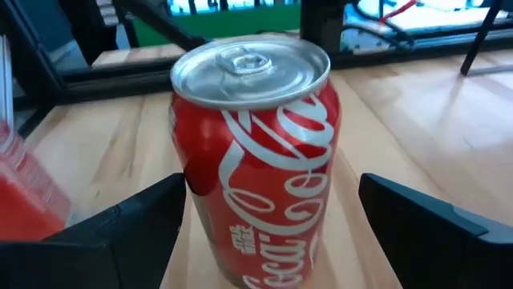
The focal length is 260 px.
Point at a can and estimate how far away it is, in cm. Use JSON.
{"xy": [255, 152], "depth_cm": 7.5}
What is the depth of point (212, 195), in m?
0.089
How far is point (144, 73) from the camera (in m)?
0.364
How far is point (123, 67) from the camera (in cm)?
37.1
